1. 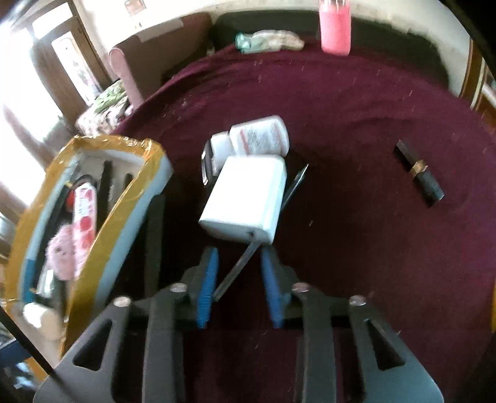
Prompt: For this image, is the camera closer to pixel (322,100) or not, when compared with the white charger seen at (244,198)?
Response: No

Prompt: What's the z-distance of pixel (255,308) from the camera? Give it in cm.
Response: 10.6

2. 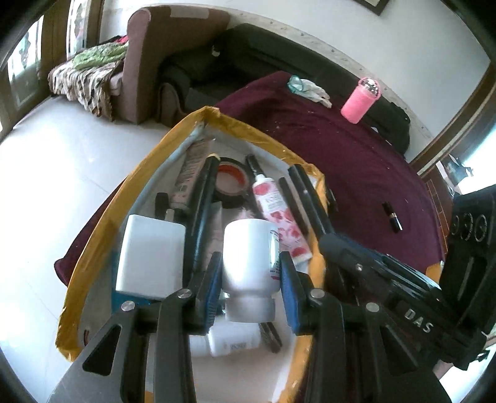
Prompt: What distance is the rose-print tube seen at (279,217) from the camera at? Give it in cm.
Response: 19.0

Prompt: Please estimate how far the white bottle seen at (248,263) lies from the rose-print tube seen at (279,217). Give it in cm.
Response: 9.9

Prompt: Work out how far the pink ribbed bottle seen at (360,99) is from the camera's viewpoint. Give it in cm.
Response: 47.8

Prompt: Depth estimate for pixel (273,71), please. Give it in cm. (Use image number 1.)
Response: 26.4

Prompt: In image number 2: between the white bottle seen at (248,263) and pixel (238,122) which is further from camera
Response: pixel (238,122)

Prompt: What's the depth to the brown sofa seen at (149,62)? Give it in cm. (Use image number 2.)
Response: 77.7

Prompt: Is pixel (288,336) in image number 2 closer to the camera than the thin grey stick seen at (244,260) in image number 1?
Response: No

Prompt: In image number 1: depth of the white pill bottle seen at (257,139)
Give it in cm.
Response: 12.9

